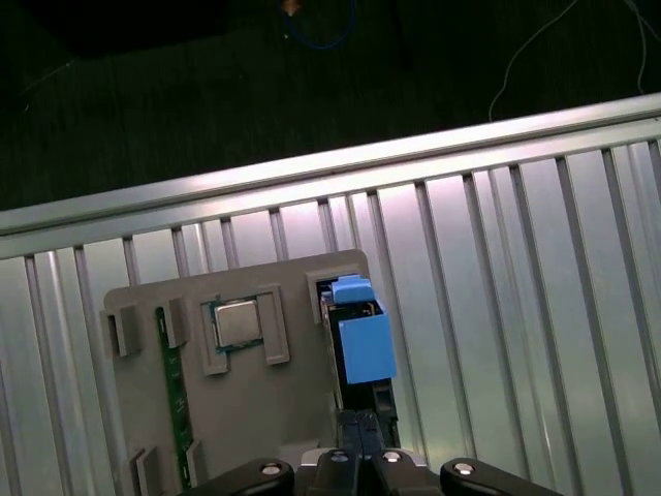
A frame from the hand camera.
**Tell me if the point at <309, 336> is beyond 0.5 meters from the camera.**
nope

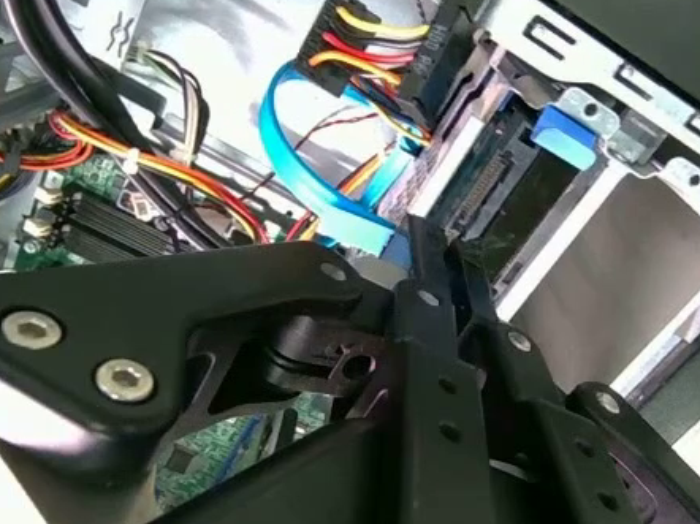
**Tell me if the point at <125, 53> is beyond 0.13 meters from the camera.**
yep

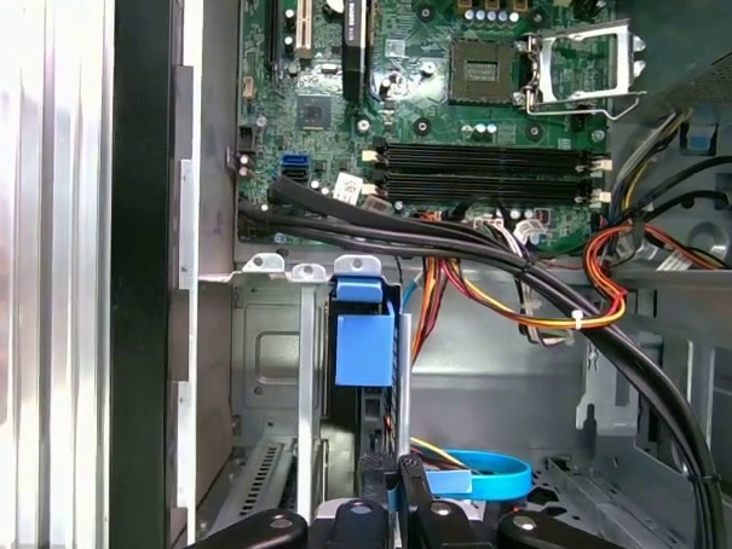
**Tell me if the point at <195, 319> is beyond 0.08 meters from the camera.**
yep

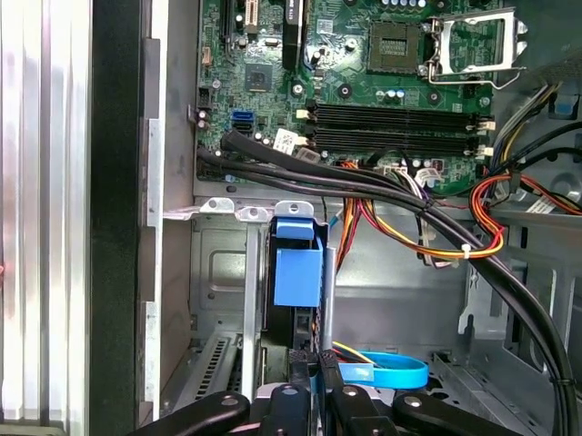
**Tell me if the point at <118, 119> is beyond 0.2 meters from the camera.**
nope

